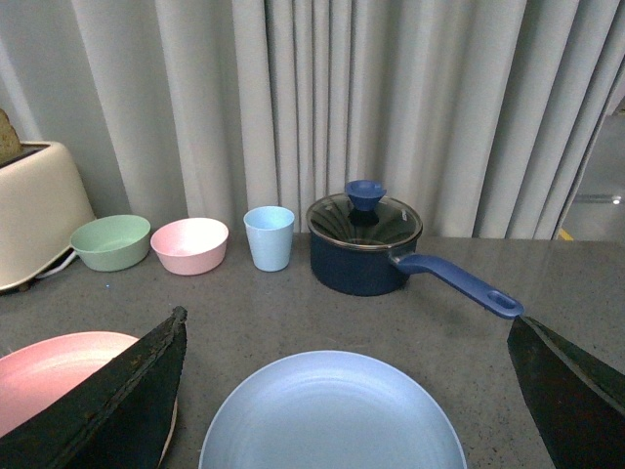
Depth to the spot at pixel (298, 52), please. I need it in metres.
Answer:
0.547
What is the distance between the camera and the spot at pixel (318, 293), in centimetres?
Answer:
56.2
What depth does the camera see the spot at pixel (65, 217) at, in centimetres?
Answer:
61.8
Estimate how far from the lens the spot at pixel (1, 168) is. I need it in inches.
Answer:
20.3
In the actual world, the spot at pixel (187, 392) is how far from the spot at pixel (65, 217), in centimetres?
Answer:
38.7
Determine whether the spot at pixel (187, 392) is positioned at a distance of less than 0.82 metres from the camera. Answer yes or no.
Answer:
yes
